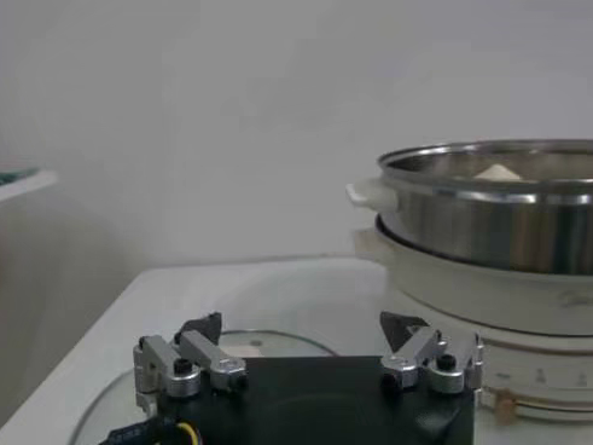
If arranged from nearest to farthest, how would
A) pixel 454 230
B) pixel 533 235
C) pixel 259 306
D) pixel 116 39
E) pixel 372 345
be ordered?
pixel 533 235 < pixel 454 230 < pixel 372 345 < pixel 259 306 < pixel 116 39

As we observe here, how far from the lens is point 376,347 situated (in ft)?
1.577

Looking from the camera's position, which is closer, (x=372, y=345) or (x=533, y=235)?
(x=533, y=235)

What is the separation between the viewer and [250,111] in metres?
0.698

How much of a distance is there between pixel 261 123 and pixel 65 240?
1.459 feet

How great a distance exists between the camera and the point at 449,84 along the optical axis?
27.14 inches

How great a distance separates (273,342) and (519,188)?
0.328 metres

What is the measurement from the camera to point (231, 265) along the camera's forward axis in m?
0.757

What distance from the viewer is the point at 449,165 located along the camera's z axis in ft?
1.774

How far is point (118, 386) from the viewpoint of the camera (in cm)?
42.4

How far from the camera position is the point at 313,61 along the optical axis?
677mm

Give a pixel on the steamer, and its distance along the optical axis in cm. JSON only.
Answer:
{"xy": [521, 200], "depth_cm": 30.0}

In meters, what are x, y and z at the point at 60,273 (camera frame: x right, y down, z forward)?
(-0.474, 0.103, 0.775)

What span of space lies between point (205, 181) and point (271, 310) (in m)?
0.283

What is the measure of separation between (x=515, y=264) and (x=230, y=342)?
1.106 feet

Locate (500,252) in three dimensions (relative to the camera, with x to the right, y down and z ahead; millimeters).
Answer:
(162, 24, 319)

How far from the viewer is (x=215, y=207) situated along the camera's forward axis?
0.744 m

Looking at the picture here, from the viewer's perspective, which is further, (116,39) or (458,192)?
(116,39)
